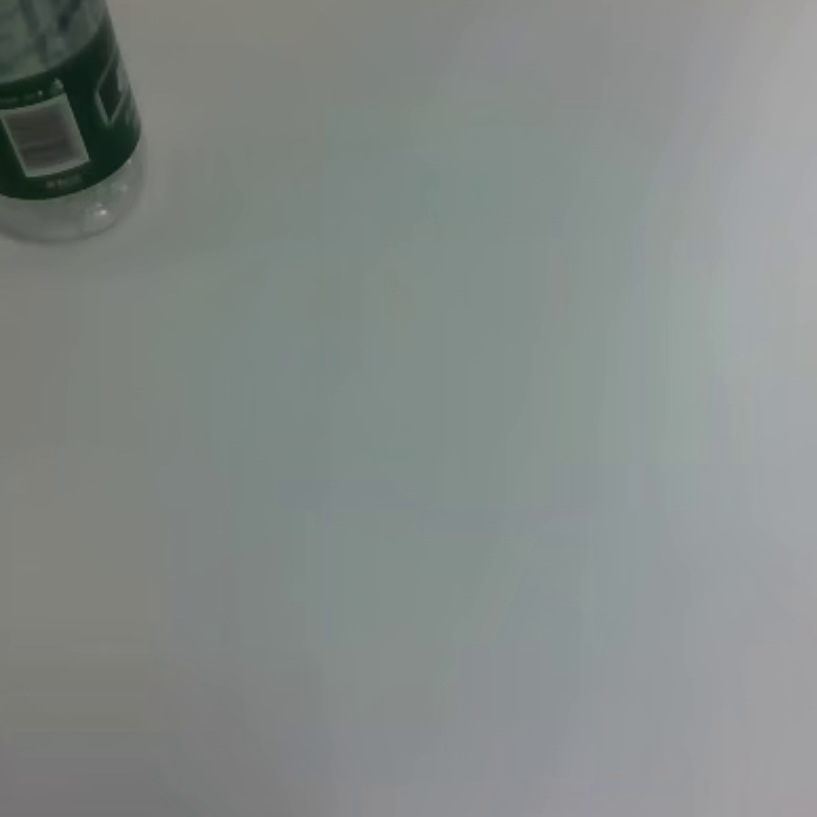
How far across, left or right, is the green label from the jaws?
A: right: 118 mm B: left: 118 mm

B

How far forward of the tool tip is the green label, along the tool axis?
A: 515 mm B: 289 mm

B

